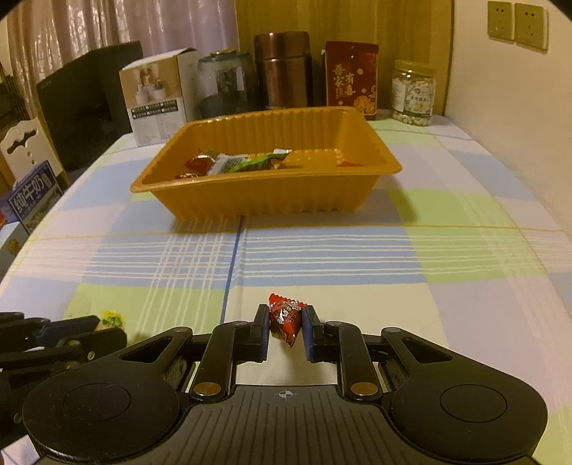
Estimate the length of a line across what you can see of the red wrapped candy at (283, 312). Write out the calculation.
Real size ~ 2.2 cm
Edge pixels: (277, 338), (288, 298)
Apparent size = sqrt((288 - 277)**2 + (338 - 298)**2) = 41 px
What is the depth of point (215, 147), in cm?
39.4
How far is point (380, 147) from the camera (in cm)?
25.9
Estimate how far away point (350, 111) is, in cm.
35.1
